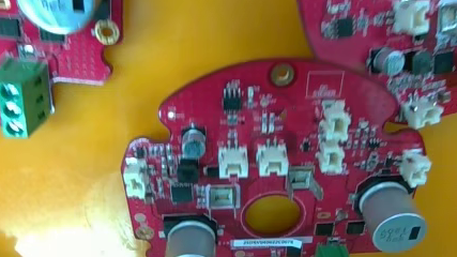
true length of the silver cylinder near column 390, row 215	2 centimeters.
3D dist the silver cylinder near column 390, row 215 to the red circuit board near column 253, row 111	5 centimeters.
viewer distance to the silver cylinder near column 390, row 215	12 centimeters.
